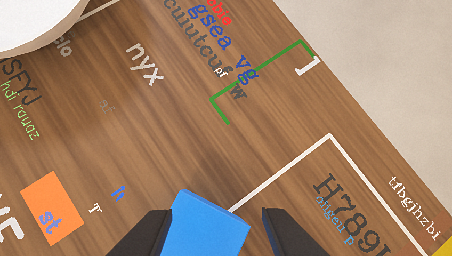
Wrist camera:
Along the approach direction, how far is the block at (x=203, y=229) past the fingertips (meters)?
About 0.044 m, forward only.
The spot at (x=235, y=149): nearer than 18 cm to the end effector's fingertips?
yes
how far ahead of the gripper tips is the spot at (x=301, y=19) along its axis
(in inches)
Around 6.0 in to go.
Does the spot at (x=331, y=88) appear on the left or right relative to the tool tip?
Right, judging by the image.
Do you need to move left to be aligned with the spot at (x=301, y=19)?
no
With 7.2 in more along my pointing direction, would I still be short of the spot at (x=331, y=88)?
no
